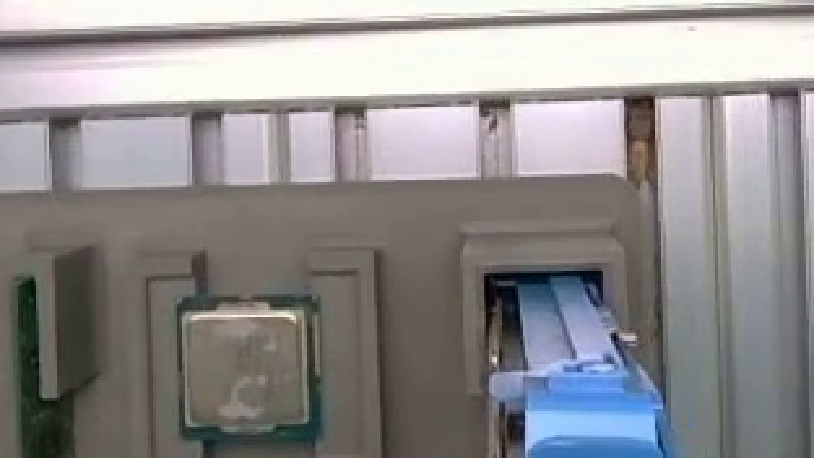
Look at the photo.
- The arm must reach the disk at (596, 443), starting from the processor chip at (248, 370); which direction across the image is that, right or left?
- right
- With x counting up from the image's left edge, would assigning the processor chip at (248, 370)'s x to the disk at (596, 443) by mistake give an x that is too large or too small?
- too small
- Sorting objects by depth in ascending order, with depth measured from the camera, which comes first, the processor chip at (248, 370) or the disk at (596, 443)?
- the disk
